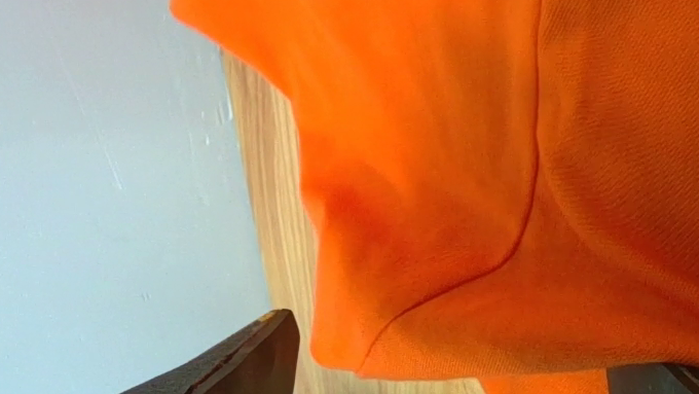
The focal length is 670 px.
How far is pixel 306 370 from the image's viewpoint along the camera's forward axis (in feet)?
1.286

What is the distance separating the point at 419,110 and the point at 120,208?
0.541 feet

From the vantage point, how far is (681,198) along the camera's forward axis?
0.108 m

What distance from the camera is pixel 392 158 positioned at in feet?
0.548

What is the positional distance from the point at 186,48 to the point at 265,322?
0.148 metres

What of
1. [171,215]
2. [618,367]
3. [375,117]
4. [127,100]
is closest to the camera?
[618,367]

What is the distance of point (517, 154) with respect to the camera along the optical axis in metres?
0.134

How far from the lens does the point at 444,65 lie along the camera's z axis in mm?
143

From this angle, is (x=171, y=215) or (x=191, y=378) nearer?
(x=191, y=378)

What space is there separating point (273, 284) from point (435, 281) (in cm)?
21.3

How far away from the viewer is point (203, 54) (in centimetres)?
26.0

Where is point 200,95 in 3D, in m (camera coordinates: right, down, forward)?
(-0.055, -0.038, 0.270)

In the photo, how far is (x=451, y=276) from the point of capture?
0.151 meters

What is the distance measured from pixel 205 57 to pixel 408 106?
0.127 m

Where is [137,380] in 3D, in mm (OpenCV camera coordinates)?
(-105, 93, 350)

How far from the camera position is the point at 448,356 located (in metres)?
0.145

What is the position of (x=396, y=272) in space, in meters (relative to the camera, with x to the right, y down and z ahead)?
(0.012, 0.018, 0.160)

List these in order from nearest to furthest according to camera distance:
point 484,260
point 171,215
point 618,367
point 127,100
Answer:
point 618,367 → point 484,260 → point 127,100 → point 171,215

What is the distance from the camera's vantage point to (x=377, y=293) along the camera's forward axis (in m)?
0.161

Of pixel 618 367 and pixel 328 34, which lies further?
pixel 328 34

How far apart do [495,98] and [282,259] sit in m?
0.206

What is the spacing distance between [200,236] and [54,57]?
0.111 m

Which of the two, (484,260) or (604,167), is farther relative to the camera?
(484,260)
